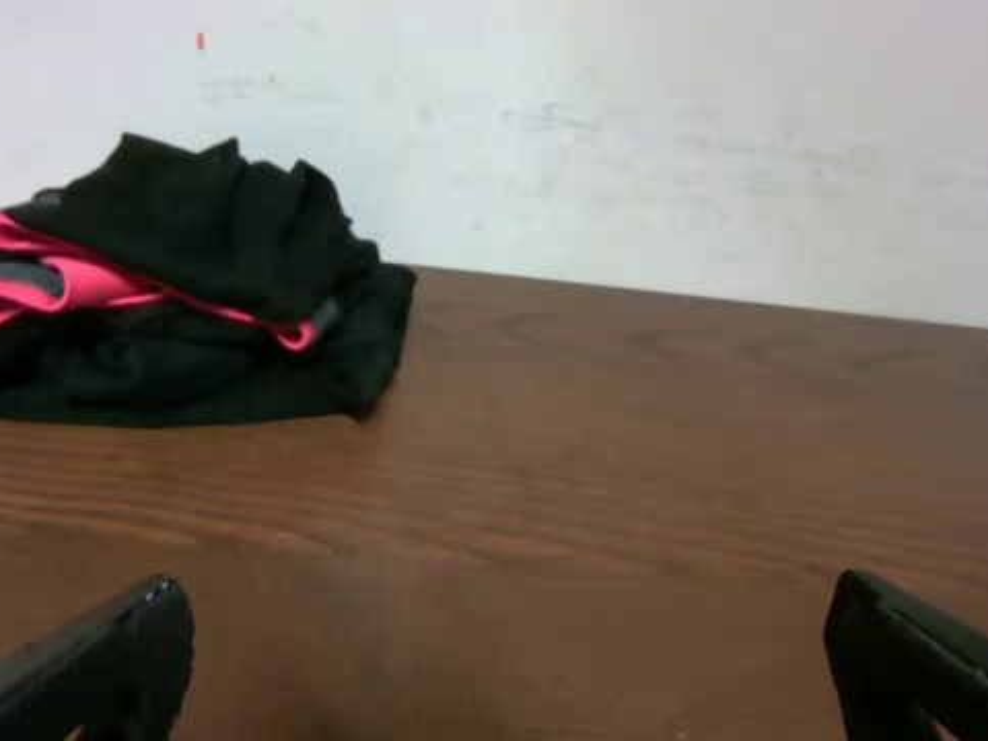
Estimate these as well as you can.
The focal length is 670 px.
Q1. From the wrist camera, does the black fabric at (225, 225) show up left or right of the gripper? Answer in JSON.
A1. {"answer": "left"}

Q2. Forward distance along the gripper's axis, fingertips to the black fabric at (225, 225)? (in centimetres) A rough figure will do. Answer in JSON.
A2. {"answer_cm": 30}

